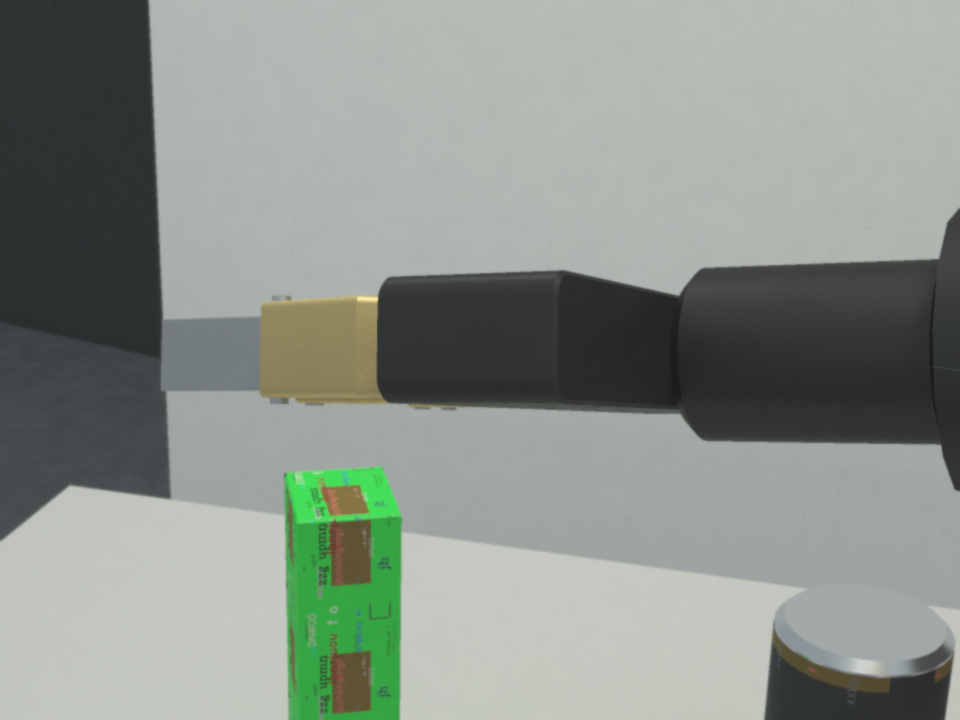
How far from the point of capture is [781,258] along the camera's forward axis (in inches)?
41.55

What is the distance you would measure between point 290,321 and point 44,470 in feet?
10.21

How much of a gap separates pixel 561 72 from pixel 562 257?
0.405 feet

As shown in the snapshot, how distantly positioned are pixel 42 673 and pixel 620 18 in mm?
527

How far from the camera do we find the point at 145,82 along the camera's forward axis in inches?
148.78

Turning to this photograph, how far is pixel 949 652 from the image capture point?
66.3 centimetres

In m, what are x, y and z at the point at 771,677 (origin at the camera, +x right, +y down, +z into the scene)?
(0.122, 0.133, 0.687)

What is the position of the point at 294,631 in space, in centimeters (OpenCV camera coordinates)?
(-7.2, 10.6, 63.8)

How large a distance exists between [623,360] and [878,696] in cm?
35.9

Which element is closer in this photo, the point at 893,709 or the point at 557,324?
the point at 557,324

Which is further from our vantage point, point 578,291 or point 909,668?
point 909,668

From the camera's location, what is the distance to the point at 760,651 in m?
0.87

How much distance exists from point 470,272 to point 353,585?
0.52 meters

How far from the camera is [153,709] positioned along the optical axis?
0.81 meters

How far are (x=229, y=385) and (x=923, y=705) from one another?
1.217 ft

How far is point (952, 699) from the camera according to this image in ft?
2.73

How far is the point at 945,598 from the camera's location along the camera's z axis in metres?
1.10

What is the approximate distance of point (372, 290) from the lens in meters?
1.14

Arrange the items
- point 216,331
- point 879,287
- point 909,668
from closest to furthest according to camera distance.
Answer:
point 879,287
point 216,331
point 909,668

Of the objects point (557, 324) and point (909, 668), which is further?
point (909, 668)

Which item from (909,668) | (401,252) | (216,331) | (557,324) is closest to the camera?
(557,324)

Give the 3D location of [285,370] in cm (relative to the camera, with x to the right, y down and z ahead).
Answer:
(-4.5, 0.2, 37.7)

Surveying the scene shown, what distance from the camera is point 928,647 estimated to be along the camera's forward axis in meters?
0.66
